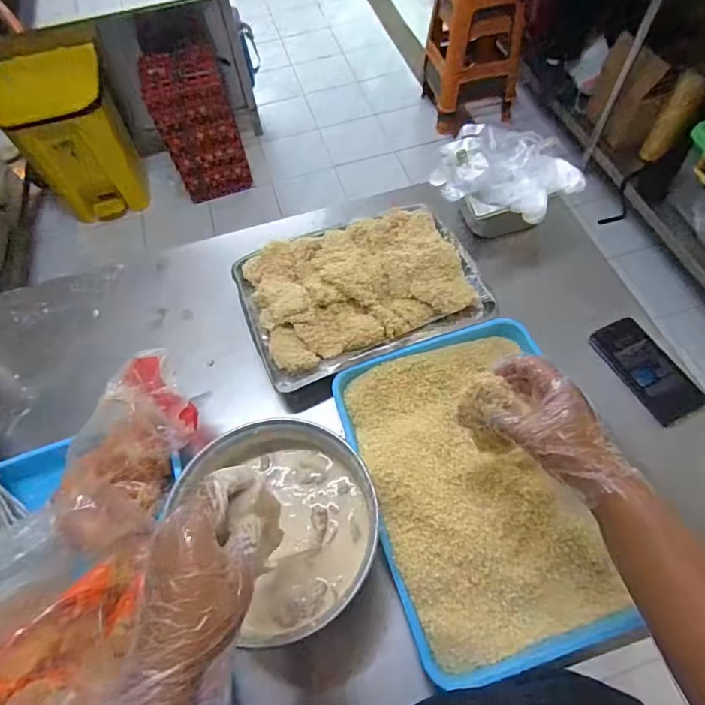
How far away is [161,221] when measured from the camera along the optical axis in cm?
206.1

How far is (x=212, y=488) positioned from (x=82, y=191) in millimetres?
1935

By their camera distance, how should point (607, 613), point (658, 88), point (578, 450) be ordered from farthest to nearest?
point (658, 88)
point (607, 613)
point (578, 450)

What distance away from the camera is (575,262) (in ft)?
2.775

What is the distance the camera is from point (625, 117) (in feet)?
5.634

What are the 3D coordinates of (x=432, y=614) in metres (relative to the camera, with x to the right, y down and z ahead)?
(0.089, 0.292, 0.518)

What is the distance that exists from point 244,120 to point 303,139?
27.8cm

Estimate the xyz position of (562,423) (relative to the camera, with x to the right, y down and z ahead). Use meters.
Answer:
(0.196, 0.066, 0.434)

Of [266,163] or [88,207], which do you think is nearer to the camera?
[88,207]

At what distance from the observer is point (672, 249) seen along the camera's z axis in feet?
5.505

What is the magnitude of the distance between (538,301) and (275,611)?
708 millimetres

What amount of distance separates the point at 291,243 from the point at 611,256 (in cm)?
162.0

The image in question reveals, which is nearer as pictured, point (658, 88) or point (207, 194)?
point (658, 88)

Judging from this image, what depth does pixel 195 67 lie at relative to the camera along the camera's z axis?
5.620ft

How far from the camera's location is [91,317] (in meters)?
0.826

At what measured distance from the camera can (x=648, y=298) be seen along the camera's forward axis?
1792 mm

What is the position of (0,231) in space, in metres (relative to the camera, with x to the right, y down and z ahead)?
(-1.320, -0.453, 1.757)

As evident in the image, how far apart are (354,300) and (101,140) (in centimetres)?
160.7

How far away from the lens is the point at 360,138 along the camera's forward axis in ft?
7.248

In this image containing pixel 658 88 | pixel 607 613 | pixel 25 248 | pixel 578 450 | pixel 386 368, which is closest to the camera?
pixel 578 450

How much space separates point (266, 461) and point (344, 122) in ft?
6.845

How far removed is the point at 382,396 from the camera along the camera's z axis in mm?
678
